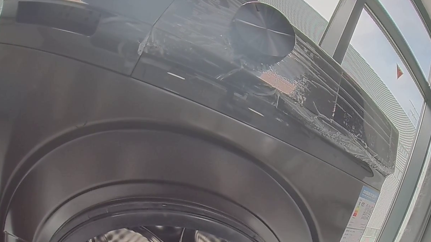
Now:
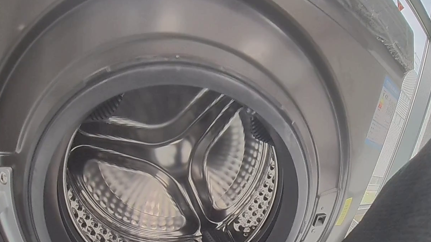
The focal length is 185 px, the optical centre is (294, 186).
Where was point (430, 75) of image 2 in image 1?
[426, 137]
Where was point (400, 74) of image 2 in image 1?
[380, 179]
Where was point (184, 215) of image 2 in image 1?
out of view
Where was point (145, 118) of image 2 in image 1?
hidden
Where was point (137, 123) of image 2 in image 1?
hidden
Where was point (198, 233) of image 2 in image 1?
out of view
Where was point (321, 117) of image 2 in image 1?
[293, 235]
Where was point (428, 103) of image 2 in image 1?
[423, 164]
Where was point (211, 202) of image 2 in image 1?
out of view
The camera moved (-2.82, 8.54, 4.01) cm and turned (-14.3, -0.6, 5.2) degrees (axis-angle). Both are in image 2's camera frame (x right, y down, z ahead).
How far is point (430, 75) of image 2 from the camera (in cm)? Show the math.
In image 1: (426, 137)
Lens distortion: too large to triangulate
Depth by eye ≈ 144.0 cm
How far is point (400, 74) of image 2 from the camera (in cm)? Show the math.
In image 1: (380, 179)
Lens distortion: too large to triangulate
Depth by eye ≈ 25.1 cm
